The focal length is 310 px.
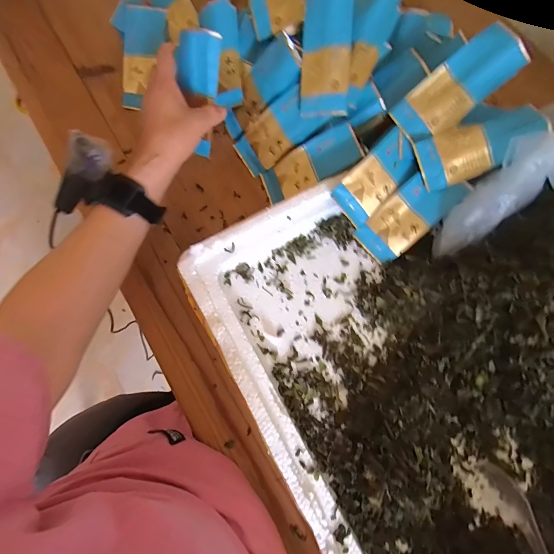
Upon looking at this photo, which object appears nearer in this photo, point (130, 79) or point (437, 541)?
point (437, 541)

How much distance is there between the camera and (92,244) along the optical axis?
29.3 centimetres

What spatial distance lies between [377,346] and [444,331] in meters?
0.07

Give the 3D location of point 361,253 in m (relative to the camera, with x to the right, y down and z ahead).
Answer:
(0.104, -0.028, 0.381)

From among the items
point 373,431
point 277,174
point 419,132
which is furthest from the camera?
point 277,174

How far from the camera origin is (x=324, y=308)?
1.181 feet

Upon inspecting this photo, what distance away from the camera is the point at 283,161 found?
415mm

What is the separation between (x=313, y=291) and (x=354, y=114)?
0.720 feet

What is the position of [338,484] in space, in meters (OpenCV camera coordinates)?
(0.061, 0.207, 0.305)

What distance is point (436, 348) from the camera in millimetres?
329

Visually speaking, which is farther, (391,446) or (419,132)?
(419,132)

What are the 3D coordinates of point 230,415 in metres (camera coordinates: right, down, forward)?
(-0.052, 0.155, 0.345)

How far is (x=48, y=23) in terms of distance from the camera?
1.592 feet

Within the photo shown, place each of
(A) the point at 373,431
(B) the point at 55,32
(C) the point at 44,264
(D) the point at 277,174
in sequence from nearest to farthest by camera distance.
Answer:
(C) the point at 44,264
(A) the point at 373,431
(D) the point at 277,174
(B) the point at 55,32

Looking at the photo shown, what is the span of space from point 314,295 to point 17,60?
0.55m

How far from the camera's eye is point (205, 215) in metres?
0.41

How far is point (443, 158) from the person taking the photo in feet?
1.12

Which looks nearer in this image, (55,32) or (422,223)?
(422,223)

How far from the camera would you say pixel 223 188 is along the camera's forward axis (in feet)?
1.40

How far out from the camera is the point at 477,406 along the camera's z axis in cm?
30.9

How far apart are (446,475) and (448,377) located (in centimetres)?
9.3

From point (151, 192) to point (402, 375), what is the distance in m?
0.33

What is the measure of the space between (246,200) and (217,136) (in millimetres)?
106
